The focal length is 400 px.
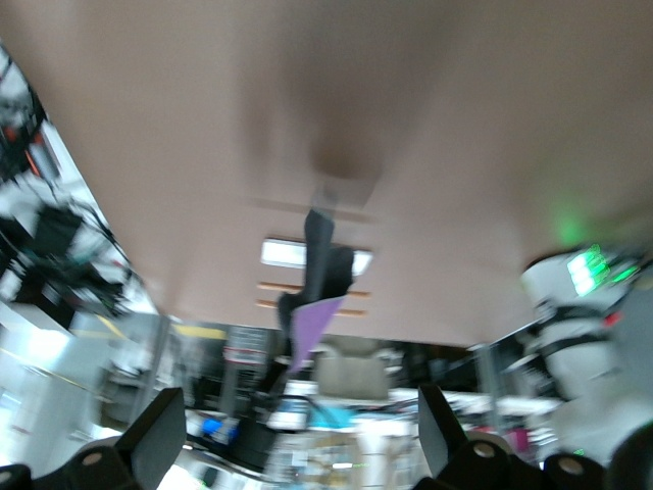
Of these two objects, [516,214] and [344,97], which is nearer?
[344,97]

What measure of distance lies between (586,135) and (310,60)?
0.407 metres

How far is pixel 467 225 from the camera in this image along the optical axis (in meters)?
0.772

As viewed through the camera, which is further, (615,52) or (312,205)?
(312,205)

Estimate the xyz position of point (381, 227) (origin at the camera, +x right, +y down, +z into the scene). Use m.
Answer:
(0.104, -0.039, 0.791)

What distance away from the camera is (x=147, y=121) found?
0.567 m

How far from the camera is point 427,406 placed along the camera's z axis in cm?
13.4

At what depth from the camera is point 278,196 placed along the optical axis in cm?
71.3

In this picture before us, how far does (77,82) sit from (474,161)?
0.575 meters

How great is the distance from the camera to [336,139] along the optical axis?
0.591 metres

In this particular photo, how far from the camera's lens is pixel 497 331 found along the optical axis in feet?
4.217

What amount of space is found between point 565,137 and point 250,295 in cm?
84.4

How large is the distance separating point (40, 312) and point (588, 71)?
4.079ft

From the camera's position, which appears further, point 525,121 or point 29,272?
point 29,272

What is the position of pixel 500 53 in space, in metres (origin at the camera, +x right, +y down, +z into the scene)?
(0.203, -0.228, 0.463)

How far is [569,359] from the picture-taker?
2.557 feet

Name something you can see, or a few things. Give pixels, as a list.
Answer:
- towel (314,307)

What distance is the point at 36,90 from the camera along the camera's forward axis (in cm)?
52.3
